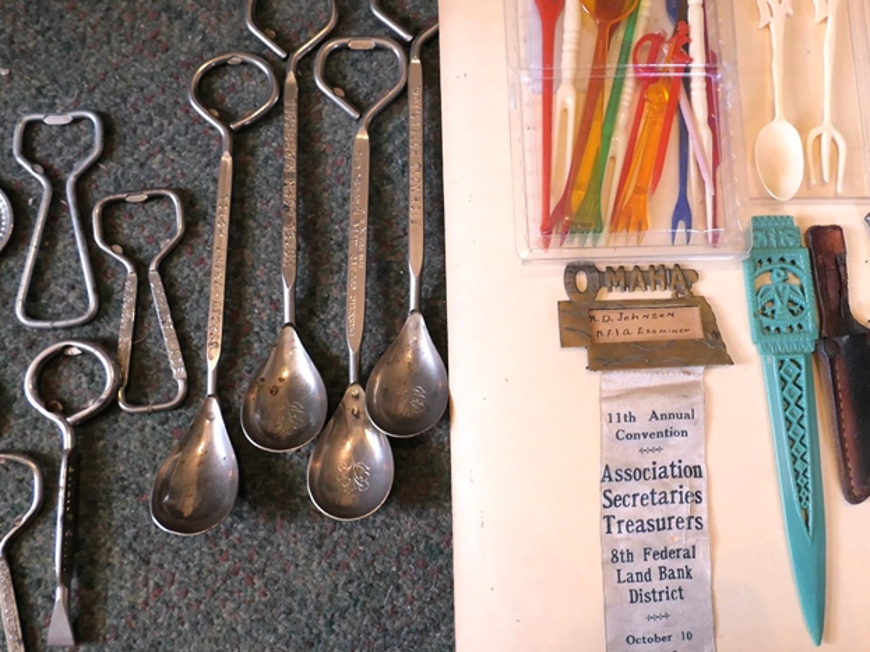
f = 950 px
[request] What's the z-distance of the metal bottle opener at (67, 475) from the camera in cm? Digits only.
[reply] 40.0
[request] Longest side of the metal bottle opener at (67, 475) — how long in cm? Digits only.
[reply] 12.8
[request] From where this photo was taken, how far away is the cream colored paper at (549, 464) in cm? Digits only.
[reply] 38.7
